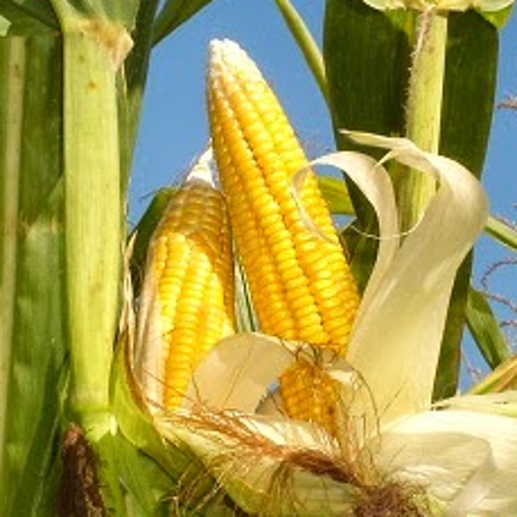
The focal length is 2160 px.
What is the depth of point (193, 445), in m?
0.851
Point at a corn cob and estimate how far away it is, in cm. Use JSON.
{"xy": [281, 226], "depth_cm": 93.4}
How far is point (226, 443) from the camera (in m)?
0.855
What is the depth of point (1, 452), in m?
0.854
